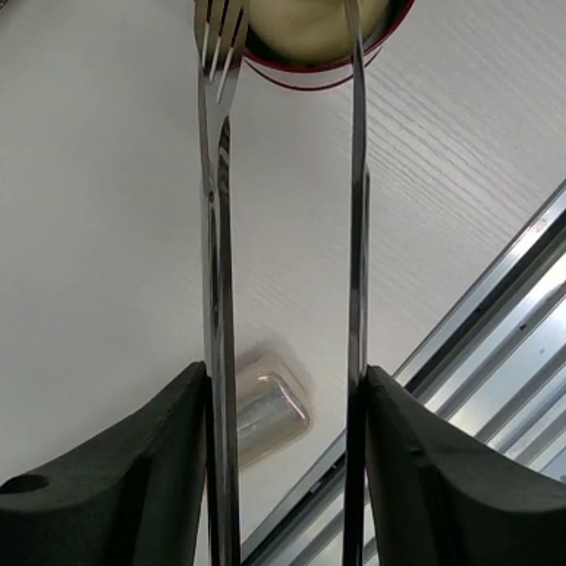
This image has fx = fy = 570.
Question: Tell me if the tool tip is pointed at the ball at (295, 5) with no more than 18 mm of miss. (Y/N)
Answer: N

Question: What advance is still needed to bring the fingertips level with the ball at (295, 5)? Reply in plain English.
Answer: 126 mm along the approach axis.

